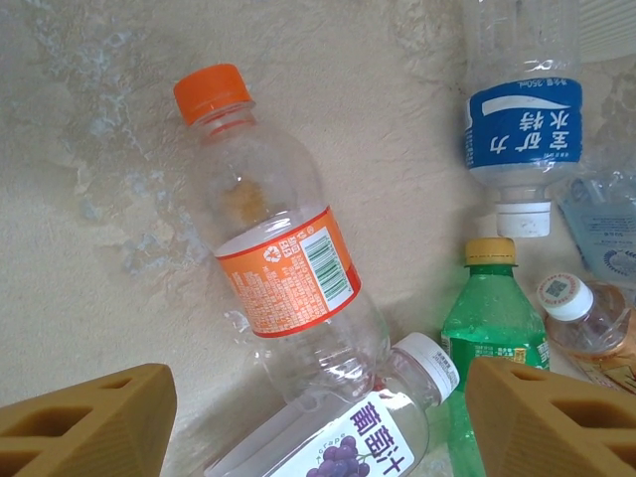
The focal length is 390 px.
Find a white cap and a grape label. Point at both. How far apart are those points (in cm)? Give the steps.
White cap: pixel (415, 345), depth ~ 22.3 cm
Grape label: pixel (363, 444), depth ~ 19.5 cm
Difference in the image plane ~ 5.4 cm
Depth difference = 22.3 - 19.5 = 2.8 cm
Total distance = sqrt(difference in the image plane**2 + depth difference**2) = sqrt(5.4**2 + 2.8**2) = 6.1 cm
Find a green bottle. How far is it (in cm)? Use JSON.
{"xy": [493, 320], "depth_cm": 22.7}
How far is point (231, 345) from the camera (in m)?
0.209
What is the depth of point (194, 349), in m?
0.201
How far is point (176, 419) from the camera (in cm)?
20.0
